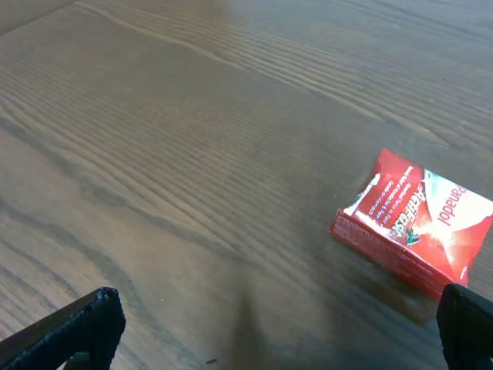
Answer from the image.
In the approach direction, what's the distance between the fingertips and the red box at column 415, row 222, in mm? Format: JSON
=> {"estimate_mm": 101}
In this picture, the red box at column 415, row 222 is left of the gripper or right? Format: JSON
=> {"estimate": "right"}
